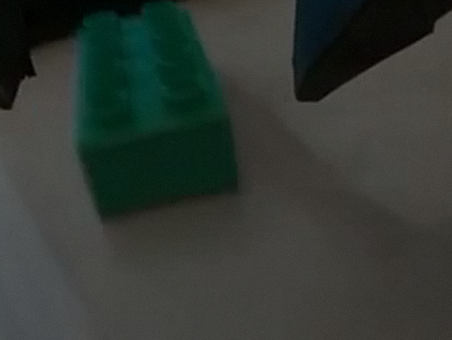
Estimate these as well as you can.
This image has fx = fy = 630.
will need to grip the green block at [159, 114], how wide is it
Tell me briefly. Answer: Approximately 3.1 centimeters.
